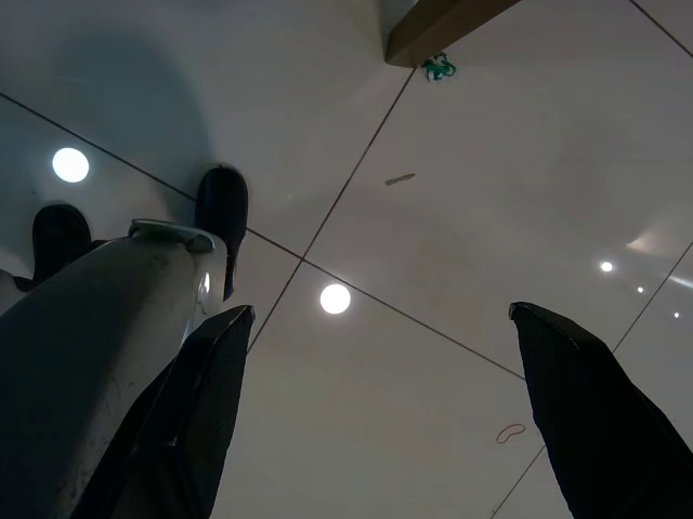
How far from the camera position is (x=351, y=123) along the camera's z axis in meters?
0.608

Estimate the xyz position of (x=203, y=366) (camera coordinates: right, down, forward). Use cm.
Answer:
(-2.6, 2.1, 8.1)

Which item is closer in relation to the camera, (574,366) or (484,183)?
(574,366)

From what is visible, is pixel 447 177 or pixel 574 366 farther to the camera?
pixel 447 177

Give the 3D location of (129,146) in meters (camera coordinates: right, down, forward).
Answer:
(-0.282, -0.136, 0.568)

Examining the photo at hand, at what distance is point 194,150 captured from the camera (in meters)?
0.581

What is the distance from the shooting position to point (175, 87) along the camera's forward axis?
1.818 feet

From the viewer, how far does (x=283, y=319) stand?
25.90 inches

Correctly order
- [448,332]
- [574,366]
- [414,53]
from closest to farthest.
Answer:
[574,366], [414,53], [448,332]

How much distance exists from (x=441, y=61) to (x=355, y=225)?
0.253 meters

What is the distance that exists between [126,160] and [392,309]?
43.4 cm

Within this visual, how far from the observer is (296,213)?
0.633 meters

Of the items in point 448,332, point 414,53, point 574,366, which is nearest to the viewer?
point 574,366

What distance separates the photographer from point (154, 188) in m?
0.590

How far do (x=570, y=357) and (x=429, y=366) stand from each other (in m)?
0.665

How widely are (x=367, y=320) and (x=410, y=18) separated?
41.6 centimetres

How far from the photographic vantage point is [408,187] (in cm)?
63.7

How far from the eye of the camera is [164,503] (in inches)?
2.73

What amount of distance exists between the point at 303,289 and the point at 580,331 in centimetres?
57.0

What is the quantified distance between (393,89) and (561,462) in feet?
1.893

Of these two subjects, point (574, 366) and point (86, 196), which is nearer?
point (574, 366)

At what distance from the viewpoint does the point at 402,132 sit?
614mm

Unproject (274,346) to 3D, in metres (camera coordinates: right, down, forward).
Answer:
(-0.109, 0.147, 0.667)
